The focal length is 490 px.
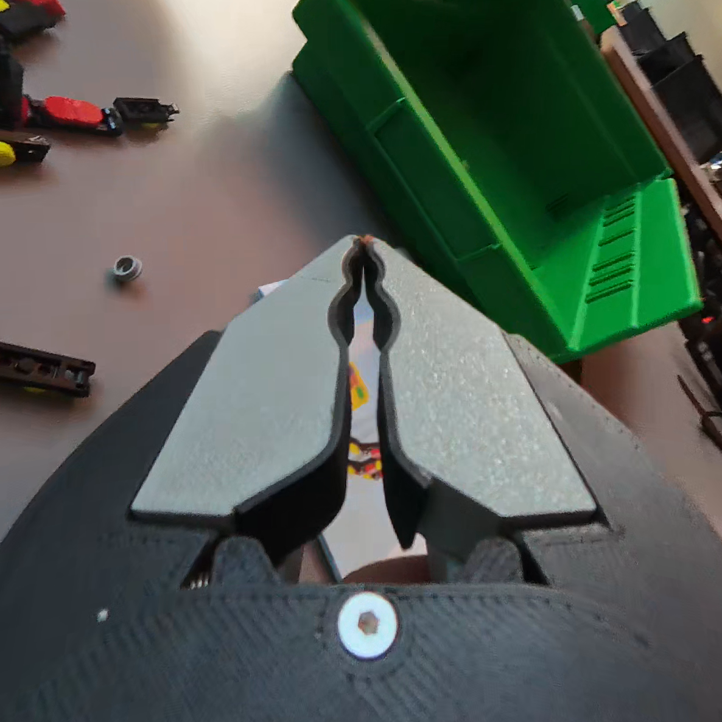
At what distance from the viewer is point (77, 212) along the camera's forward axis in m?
0.136

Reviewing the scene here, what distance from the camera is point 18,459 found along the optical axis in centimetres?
11.2

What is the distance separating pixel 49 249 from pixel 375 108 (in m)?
0.145

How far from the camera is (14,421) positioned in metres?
0.114

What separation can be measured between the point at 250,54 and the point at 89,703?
244mm

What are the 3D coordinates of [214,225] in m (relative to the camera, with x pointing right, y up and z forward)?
(-0.052, 0.050, 0.168)

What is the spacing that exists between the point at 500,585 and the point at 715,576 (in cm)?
2.6

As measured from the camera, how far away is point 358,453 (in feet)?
0.589

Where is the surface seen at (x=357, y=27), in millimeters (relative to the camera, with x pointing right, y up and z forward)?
(-2, 145, 190)

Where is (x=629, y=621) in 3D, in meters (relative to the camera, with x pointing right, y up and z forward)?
(0.029, -0.027, 0.059)

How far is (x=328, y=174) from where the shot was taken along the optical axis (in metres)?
0.226

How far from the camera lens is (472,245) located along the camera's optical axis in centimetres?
21.9

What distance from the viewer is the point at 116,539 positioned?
0.215 ft

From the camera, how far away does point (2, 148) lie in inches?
4.67

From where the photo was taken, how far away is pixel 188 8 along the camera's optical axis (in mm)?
194
